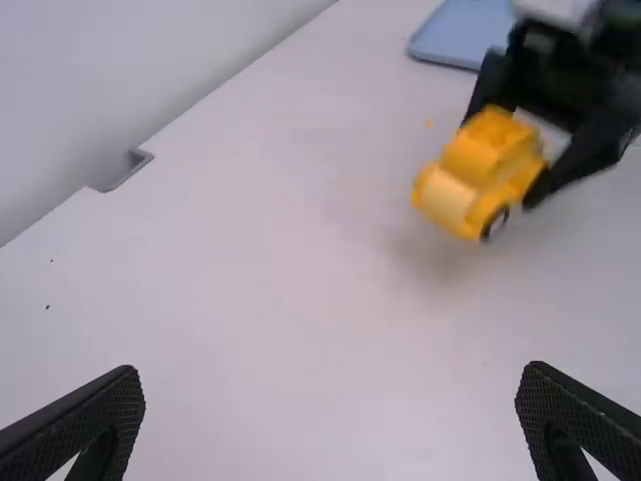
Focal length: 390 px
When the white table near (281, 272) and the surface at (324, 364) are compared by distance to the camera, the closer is the surface at (324, 364).
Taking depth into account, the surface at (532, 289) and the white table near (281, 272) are 19.1 cm apart.
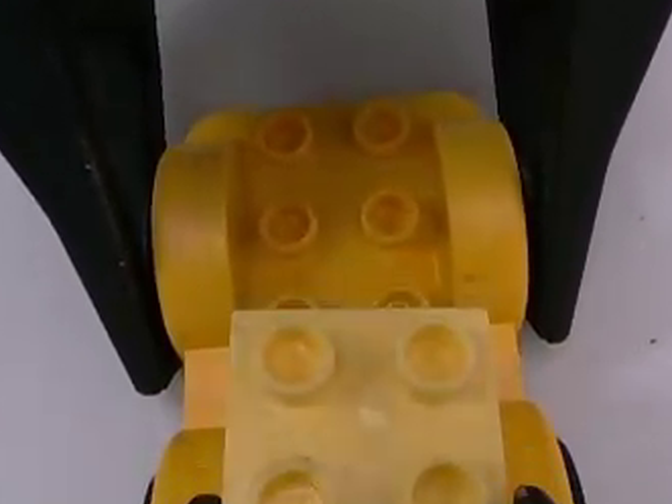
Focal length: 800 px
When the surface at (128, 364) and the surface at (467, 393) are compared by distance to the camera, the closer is the surface at (467, 393).
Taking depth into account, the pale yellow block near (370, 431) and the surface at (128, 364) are 5.2 cm apart.
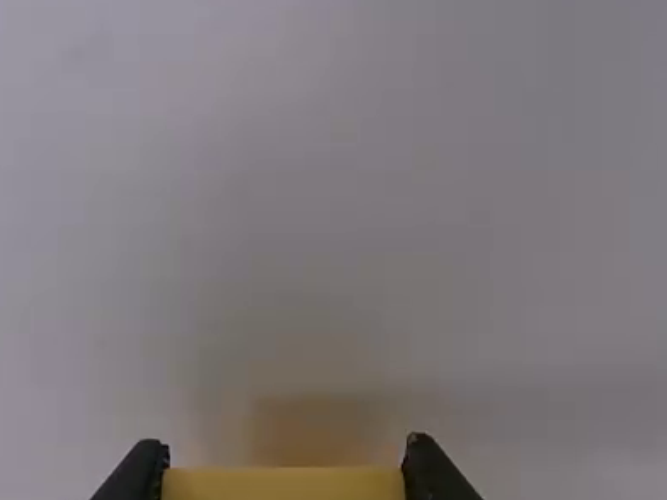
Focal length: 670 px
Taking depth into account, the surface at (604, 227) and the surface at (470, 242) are 1.7 cm apart.
